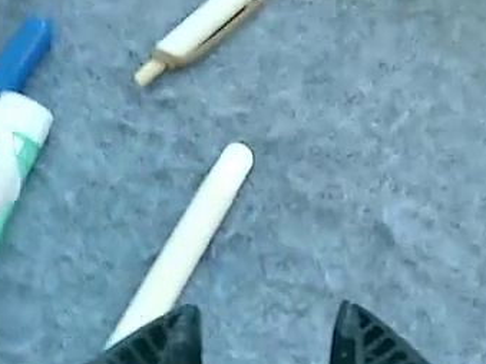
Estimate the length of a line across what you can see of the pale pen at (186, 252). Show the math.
Physical span ≈ 1.3 cm
Edge pixels: (166, 240), (199, 260)
Span in pixels = √((199 − 166)² + (260 − 240)²) = 39 px
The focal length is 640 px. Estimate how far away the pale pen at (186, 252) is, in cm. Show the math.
Depth = focal length × physical span / span in pixels = 640 × 1.3 / 39 = 21.3 cm
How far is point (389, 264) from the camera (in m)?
0.212
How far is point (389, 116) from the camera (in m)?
0.228
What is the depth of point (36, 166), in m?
0.234
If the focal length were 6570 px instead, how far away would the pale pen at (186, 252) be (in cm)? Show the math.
Depth = focal length × physical span / span in pixels = 6570 × 1.3 / 39 = 219.0 cm
